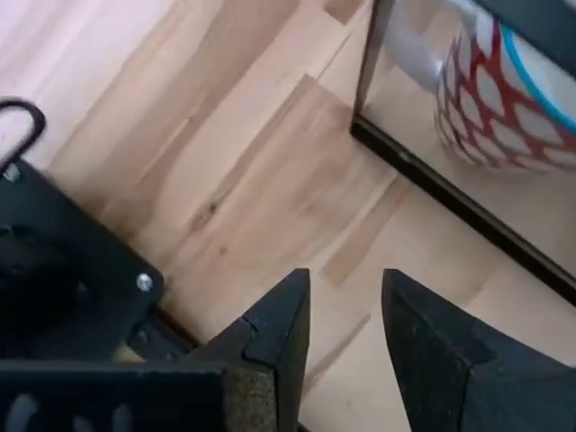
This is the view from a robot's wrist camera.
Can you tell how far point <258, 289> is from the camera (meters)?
The estimated depth of point <258, 289> from the camera is 0.254 meters.
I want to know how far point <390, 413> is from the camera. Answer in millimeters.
Along the camera's viewing axis, point <390, 413> is 243 millimeters out.
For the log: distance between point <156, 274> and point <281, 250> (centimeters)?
In the real scene, point <156, 274> and point <281, 250> are separated by 7.7 centimeters, point to point.
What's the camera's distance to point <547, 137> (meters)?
The depth of point <547, 137> is 0.105 meters.
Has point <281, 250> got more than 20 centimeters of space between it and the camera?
Yes
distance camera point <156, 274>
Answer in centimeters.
The distance between the lens and point <156, 274> is 23.8 centimeters.
